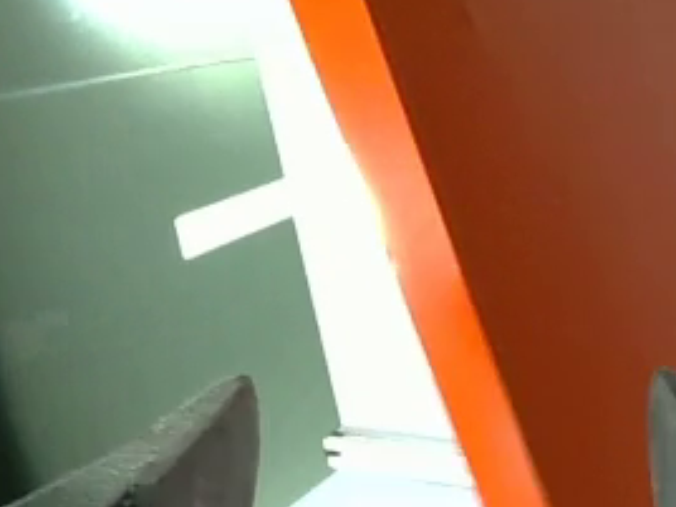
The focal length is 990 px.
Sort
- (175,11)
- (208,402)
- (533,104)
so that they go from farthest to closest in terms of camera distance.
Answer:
1. (175,11)
2. (533,104)
3. (208,402)

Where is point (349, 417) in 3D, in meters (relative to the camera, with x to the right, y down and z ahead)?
(0.014, 0.166, 1.007)

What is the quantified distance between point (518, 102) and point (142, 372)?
1.204 m

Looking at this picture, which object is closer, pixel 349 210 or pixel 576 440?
pixel 576 440

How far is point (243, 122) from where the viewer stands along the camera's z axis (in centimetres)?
109.1

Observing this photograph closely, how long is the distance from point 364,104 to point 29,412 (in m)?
1.506

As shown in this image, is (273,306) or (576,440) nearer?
(576,440)

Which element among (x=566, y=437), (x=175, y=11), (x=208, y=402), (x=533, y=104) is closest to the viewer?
(x=208, y=402)

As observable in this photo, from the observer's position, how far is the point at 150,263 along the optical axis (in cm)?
127.6

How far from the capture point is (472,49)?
19.5 centimetres

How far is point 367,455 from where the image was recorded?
96.9cm

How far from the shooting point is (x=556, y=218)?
202 mm

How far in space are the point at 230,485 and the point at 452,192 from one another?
0.240 ft

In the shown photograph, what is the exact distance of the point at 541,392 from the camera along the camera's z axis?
182mm

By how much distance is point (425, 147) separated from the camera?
0.168 meters

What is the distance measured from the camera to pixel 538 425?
17.8 cm

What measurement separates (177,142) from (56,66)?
0.723ft

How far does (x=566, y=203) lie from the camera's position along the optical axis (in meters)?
0.206

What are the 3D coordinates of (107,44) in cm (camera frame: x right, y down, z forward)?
(-26.6, -24.5, 120.5)

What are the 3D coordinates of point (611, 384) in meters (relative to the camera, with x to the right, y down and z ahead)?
(0.057, 0.027, 0.200)

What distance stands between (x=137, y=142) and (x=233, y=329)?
25.1cm

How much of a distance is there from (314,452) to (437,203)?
1028 millimetres
